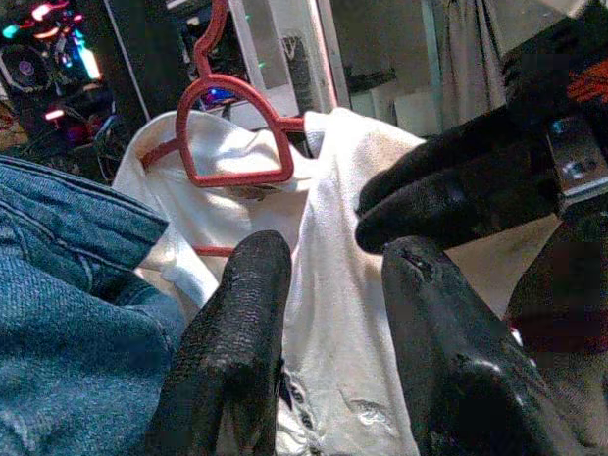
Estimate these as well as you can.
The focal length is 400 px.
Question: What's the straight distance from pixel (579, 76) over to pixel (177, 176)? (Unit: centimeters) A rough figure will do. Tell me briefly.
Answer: About 27 cm, straight-line.

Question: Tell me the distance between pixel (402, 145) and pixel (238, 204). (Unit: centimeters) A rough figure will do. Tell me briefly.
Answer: My estimate is 15 cm.

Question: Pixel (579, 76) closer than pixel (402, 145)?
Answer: yep

